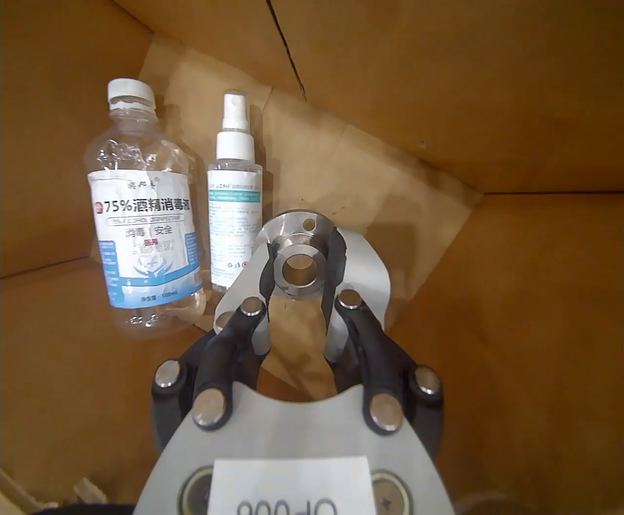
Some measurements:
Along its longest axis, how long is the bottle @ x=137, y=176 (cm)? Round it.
18
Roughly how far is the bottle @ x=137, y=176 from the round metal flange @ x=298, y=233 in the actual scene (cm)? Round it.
11
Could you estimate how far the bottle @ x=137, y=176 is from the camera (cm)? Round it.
14
